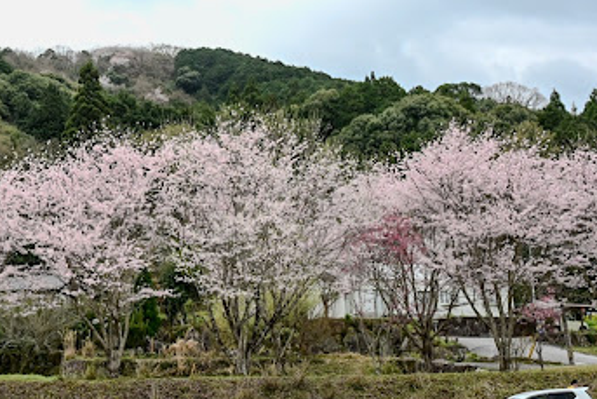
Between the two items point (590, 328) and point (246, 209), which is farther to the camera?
point (590, 328)

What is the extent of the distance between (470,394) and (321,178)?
906cm

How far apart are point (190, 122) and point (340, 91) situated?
21.5 meters

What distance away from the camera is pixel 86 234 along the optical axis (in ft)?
85.4

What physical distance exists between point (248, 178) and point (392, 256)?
221 inches

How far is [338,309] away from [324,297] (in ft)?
39.9

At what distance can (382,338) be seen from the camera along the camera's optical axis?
3487 cm

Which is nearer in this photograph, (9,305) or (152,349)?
(9,305)

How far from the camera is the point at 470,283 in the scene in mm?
28001

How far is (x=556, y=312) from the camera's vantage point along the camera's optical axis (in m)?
37.1

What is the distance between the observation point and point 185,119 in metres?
53.8

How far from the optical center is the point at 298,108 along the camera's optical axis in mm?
54436

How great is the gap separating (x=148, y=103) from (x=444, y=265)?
4079 centimetres

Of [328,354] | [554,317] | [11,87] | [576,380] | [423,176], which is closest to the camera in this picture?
[576,380]

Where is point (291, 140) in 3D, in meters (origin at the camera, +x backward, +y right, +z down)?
(-30.45, -0.30, -2.17)

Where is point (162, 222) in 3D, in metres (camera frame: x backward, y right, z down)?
(-28.28, -4.69, 0.79)

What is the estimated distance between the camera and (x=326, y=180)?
2907cm

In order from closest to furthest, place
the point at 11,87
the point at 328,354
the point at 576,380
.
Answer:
1. the point at 576,380
2. the point at 328,354
3. the point at 11,87

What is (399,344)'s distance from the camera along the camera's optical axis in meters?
36.9

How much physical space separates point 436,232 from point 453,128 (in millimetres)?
4571

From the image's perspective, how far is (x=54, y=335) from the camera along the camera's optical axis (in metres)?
33.0

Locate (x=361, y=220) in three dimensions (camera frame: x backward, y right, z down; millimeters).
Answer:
(-28776, 2054, 693)

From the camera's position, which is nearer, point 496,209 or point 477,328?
point 496,209
